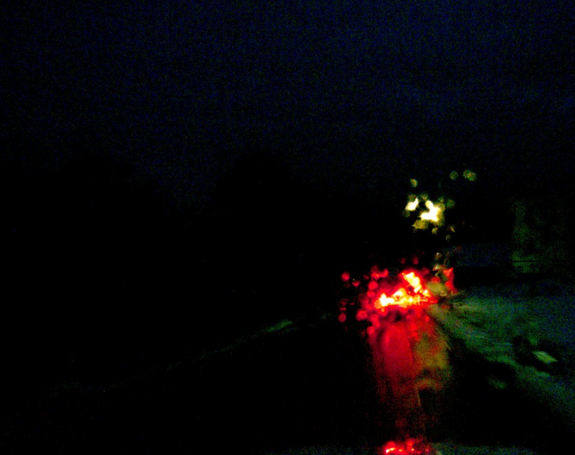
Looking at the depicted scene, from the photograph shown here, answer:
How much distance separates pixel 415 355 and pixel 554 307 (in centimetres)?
1436

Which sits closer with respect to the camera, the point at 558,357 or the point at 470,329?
the point at 558,357

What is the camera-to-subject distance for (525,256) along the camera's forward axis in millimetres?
7327

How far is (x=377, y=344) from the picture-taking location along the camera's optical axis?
10.8 m

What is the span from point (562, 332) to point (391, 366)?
7.76 metres

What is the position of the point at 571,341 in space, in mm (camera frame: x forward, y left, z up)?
(9802, -7986, -3069)

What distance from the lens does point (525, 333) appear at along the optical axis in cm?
1159

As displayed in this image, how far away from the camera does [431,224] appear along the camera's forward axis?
2541 cm

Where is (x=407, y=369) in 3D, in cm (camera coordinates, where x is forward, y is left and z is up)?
(717, -220, -260)

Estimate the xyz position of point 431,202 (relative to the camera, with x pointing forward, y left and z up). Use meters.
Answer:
(25.57, -9.29, 1.77)

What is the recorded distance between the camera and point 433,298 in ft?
82.2

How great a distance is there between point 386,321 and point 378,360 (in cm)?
1322

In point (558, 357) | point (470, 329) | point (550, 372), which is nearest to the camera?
point (550, 372)

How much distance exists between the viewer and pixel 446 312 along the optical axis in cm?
2018

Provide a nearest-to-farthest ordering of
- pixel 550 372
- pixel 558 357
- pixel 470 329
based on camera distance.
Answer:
pixel 550 372 → pixel 558 357 → pixel 470 329

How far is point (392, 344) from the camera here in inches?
414

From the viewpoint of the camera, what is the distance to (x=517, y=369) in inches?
261

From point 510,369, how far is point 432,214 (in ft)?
64.9

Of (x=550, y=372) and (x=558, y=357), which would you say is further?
(x=558, y=357)

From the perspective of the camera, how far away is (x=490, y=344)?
939cm

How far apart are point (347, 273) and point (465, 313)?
53789 millimetres

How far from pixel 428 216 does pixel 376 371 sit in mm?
20232

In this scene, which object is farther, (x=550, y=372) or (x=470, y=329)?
(x=470, y=329)
